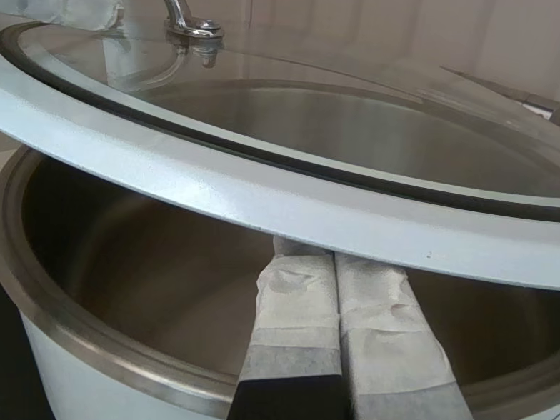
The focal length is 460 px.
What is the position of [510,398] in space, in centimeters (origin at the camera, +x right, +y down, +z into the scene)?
(6.9, 5.6, 13.3)

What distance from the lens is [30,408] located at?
0.786 feet

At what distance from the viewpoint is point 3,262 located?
6.29 inches

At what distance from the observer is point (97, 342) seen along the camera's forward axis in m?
0.13

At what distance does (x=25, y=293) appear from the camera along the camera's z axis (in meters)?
0.15

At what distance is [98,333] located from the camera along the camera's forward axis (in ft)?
0.44

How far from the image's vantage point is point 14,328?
0.28 metres

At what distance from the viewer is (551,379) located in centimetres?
14.1

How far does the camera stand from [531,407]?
5.28 inches

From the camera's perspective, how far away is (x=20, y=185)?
0.659 feet
